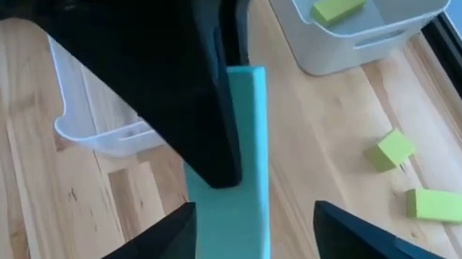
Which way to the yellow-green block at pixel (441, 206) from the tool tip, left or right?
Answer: right
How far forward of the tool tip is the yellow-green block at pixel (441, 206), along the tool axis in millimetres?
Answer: 167 millimeters
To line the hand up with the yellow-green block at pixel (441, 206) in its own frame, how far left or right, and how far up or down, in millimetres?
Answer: right by 202 millimeters, down by 89 millimeters
